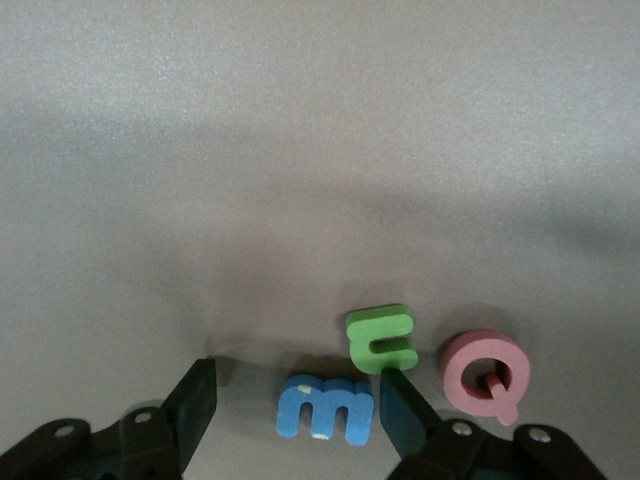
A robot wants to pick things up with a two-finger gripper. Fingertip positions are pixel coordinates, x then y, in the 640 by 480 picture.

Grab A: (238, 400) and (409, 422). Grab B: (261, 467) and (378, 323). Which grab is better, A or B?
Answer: A

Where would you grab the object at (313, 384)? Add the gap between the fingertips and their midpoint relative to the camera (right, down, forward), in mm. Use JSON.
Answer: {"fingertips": [[260, 416], [390, 391]], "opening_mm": 53, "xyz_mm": [1, 63, 154]}

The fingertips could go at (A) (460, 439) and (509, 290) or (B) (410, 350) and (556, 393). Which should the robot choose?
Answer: A

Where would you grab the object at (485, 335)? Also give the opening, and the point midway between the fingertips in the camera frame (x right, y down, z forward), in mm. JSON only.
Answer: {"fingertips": [[419, 403], [543, 330]], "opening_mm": 55, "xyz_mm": [60, 48, 149]}

